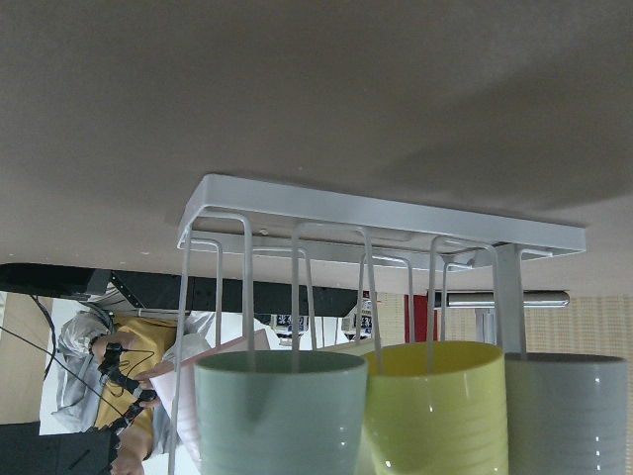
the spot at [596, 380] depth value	0.21 m
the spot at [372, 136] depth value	0.15 m
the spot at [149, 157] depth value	0.18 m
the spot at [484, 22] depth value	0.10 m
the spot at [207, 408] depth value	0.18 m
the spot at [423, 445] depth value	0.20 m
